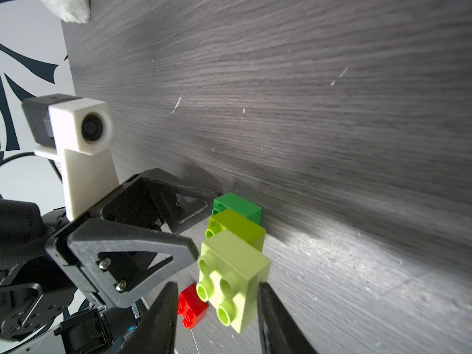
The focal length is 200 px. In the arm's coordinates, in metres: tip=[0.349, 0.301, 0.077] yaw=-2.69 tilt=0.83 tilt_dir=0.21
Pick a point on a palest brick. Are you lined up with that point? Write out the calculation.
Palest brick: pixel (236, 260)
Spot straight below the gripper: (227, 289)
Error right in the picture ≈ -0.001 m
Error up in the picture ≈ 0.013 m
Picture right, in the arm's axes = (cos(yaw), sin(yaw)) = (cos(-2.69), sin(-2.69)) = (-0.900, -0.436)
Picture up, in the arm's axes = (-sin(yaw), cos(yaw)) = (0.436, -0.900)
Move = error right × picture right + error up × picture up = -0.001 × (-0.900, -0.436) + 0.013 × (0.436, -0.900) = (0.007, -0.011) m
Goal = tip + move = (0.349, 0.301) + (0.007, -0.011) = (0.356, 0.290) m
Length of the move = √(0.007² + (-0.011)²) = 0.013 m
Lined up (within 0.02 m)? 0.013 < 0.02, so yes
